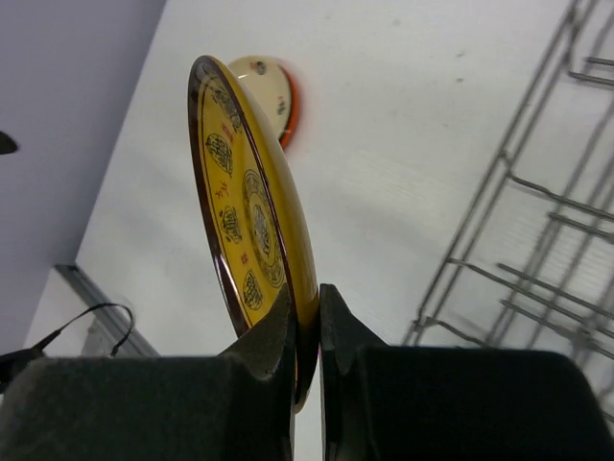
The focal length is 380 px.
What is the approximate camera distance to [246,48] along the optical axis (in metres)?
0.537

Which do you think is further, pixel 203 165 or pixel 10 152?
pixel 10 152

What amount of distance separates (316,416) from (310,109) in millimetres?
360

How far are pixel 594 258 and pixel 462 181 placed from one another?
0.124 m

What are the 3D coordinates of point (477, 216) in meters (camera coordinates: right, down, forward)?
(0.154, -0.015, 0.351)

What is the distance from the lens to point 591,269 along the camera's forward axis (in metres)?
0.298

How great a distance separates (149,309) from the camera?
0.594 meters

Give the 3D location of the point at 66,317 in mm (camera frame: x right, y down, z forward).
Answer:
(-465, 160, 708)

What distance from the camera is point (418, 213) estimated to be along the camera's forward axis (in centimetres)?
38.0

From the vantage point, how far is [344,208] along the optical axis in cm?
42.6

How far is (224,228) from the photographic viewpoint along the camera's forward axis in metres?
0.215

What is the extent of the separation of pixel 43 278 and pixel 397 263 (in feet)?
2.413

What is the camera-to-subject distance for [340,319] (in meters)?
0.102

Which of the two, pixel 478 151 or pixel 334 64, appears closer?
pixel 478 151

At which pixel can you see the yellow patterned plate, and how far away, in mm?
(251,221), 191 mm

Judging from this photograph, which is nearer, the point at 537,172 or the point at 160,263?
the point at 537,172

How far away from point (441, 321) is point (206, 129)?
27.9 centimetres

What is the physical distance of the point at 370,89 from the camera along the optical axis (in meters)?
0.425
